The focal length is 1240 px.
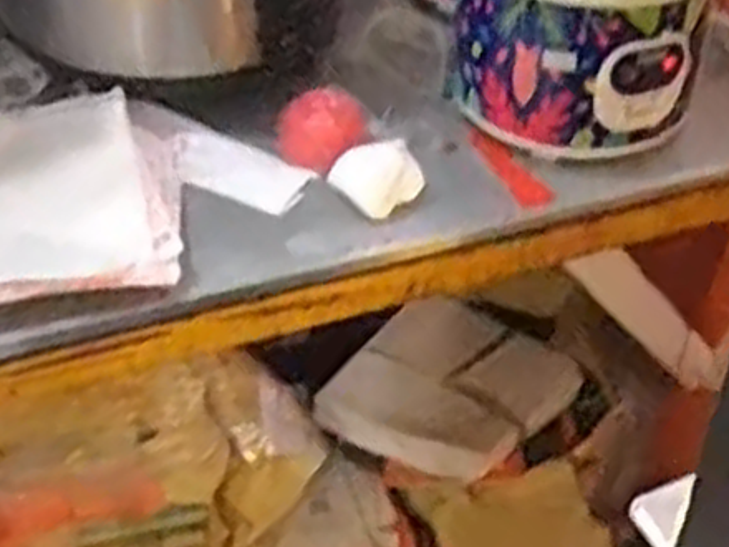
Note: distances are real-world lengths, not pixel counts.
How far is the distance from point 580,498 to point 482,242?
55.4 cm

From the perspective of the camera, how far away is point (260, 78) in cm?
140.5

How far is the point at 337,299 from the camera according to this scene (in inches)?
45.81

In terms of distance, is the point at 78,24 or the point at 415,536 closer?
the point at 78,24

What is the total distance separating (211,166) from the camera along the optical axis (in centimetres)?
121.9

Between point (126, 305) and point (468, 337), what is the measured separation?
0.757 meters

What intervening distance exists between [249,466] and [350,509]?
0.154 metres

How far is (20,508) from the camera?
59.85 inches

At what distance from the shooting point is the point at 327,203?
1232 mm

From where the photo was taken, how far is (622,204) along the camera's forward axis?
1.242 m

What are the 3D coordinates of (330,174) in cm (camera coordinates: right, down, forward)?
(-3.3, -9.8, 124.1)

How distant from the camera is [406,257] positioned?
1.150m

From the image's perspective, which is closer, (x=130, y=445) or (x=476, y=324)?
(x=130, y=445)

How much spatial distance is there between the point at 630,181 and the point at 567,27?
0.554ft

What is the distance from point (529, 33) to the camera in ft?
3.933

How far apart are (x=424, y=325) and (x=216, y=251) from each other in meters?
0.657

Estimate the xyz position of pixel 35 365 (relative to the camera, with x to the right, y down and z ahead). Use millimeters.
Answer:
(-287, 81, 1109)

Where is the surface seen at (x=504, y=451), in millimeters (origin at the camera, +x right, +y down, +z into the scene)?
(180, 229, 1577)

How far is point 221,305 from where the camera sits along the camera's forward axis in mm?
1124

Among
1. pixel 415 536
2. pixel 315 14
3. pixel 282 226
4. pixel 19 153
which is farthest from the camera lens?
pixel 415 536

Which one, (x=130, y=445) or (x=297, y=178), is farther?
(x=130, y=445)

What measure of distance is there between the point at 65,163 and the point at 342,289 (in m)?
0.309

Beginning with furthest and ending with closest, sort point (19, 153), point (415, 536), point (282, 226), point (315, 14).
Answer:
point (415, 536) → point (315, 14) → point (19, 153) → point (282, 226)
